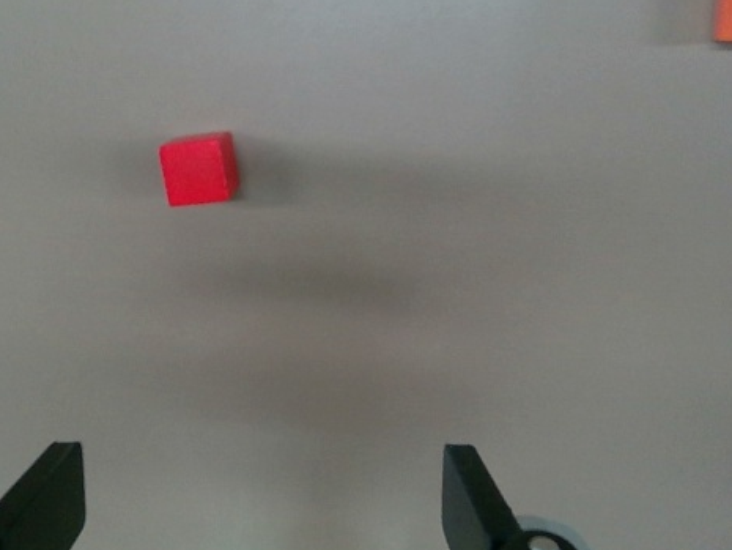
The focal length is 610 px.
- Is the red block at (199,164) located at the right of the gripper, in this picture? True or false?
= False.
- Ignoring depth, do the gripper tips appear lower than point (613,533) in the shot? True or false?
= False.
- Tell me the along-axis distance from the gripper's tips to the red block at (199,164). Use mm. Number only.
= 316
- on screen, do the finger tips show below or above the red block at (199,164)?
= Below.
